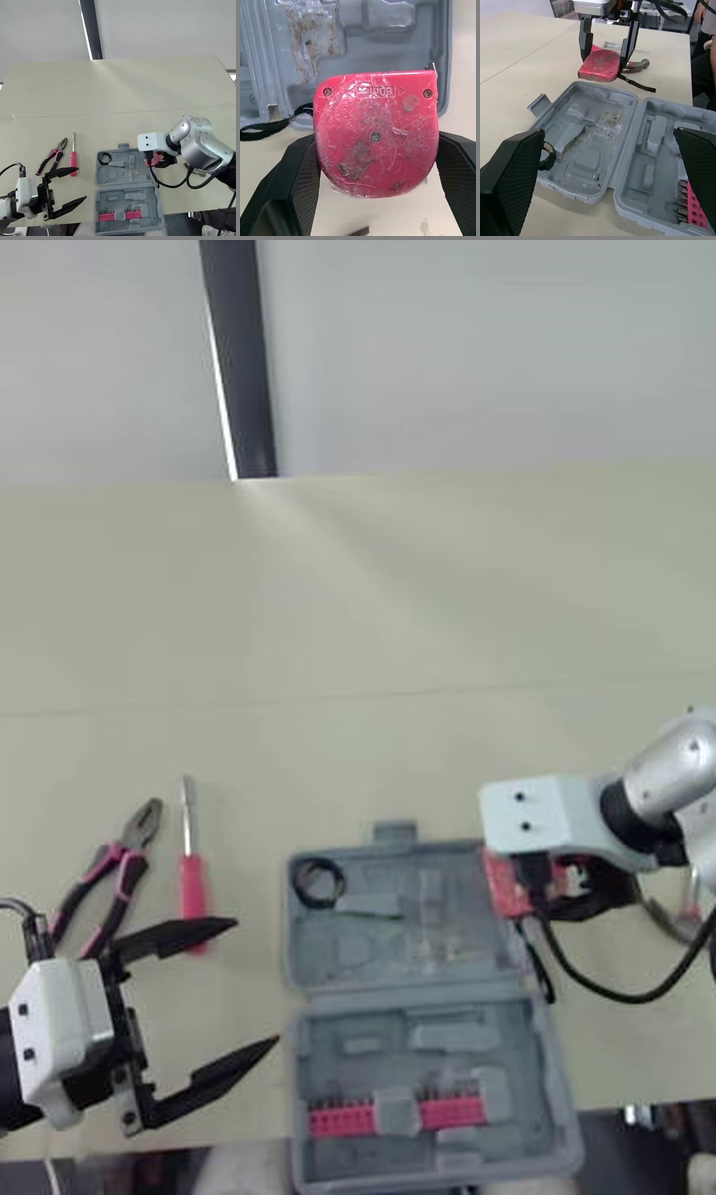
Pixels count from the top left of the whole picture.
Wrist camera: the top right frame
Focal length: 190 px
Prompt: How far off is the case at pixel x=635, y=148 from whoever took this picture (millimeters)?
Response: 238 millimeters

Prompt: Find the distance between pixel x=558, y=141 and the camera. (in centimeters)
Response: 25.3 centimeters

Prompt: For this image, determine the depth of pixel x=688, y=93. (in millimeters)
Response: 366 millimeters

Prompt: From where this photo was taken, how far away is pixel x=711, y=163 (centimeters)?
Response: 7.2 centimeters

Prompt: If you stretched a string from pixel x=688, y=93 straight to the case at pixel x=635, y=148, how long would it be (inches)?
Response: 7.8 inches

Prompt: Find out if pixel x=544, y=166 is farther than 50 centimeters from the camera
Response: No

